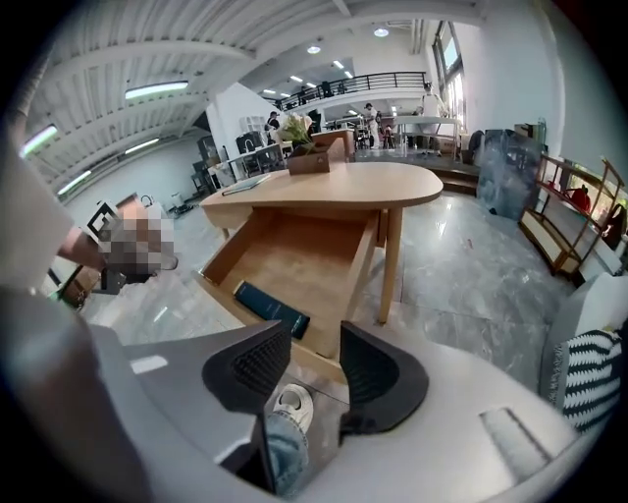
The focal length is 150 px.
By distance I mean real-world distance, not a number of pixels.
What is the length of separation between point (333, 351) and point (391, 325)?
0.417 metres

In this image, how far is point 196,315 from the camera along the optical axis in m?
0.598

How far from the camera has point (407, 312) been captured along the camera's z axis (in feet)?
1.574

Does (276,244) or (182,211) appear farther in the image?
(182,211)

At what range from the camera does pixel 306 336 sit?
22.1 cm

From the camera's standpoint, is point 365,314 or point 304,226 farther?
point 365,314

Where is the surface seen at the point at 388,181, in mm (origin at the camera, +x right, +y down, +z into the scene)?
(169, -160, 314)

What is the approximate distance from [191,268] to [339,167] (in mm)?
1240

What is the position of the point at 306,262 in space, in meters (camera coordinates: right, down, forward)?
(-0.023, 0.031, 0.323)

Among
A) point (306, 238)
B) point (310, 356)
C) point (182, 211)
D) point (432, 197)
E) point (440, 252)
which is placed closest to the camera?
point (310, 356)

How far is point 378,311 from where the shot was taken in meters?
0.513

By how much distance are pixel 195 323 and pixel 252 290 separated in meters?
0.611

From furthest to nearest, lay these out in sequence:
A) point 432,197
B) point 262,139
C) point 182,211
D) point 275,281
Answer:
point 262,139
point 182,211
point 275,281
point 432,197

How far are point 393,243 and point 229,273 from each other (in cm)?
42.6

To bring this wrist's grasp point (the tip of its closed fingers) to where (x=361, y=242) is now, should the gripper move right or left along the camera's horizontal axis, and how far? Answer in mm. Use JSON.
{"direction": "right", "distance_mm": 80}

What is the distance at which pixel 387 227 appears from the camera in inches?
11.92

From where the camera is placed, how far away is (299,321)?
22.2 cm

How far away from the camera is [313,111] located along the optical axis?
8.480ft

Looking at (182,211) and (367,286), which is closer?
(367,286)

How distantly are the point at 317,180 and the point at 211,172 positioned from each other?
175.33 inches

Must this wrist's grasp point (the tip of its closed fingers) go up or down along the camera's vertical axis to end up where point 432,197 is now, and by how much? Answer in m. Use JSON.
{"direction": "up", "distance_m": 0.148}

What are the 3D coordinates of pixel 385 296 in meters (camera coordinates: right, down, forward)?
(0.206, 0.144, 0.412)

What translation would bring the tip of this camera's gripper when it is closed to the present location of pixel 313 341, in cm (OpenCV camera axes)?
(0.1, 9.4, 10.6)

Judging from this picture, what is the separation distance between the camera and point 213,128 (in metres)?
2.825

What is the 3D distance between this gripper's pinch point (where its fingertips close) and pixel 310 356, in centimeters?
8.7

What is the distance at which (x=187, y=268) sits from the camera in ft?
3.139

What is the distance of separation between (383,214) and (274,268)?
0.265m
